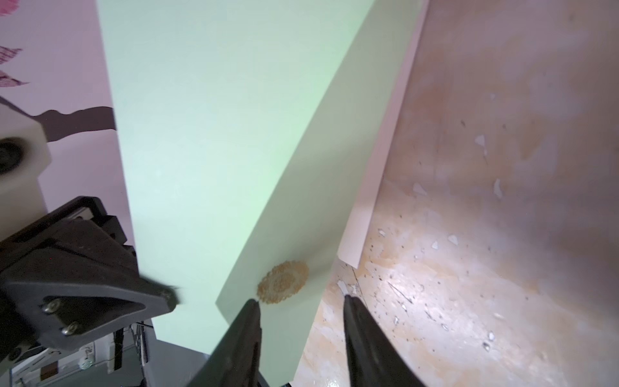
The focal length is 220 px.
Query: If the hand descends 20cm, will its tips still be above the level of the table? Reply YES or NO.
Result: NO
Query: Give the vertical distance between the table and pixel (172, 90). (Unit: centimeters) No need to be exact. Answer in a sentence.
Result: Pixel (172, 90) is 15cm above the table.
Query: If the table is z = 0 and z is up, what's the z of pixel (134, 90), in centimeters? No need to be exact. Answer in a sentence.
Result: Measured up from the table, pixel (134, 90) is at 16cm.
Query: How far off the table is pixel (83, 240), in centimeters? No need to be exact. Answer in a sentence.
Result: Pixel (83, 240) is 17cm above the table.
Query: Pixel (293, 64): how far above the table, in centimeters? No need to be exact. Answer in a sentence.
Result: Pixel (293, 64) is 13cm above the table.
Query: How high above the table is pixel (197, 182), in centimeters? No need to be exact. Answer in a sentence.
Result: Relative to the table, the height of pixel (197, 182) is 14cm.
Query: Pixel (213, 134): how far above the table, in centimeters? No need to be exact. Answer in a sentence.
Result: Pixel (213, 134) is 14cm above the table.
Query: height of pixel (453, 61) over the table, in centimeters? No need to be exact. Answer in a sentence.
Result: Relative to the table, the height of pixel (453, 61) is 0cm.
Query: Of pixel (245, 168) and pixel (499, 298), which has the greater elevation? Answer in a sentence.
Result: Of pixel (245, 168) and pixel (499, 298), pixel (245, 168) is higher.
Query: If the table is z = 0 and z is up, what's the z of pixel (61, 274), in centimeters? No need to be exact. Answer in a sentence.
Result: Pixel (61, 274) is 18cm above the table.
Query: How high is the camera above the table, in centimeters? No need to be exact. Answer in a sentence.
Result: The camera is 17cm above the table.
